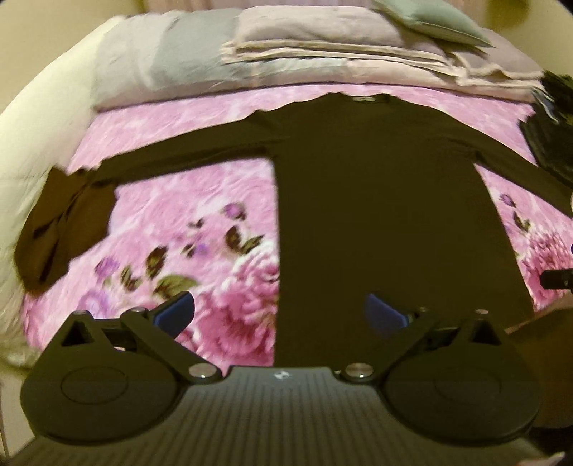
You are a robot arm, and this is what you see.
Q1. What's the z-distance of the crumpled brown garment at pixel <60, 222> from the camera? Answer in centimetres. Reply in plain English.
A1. Around 43.7 cm.

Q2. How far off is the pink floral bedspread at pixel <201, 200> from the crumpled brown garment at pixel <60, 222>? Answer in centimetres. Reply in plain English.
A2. I get 33.3 cm.

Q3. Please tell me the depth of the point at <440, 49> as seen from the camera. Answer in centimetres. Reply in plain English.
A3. Roughly 61.6 cm.

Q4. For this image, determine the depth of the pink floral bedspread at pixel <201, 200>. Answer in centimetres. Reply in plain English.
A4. 48.8 cm from the camera.

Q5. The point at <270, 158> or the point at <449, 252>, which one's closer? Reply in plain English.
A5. The point at <449, 252> is closer to the camera.

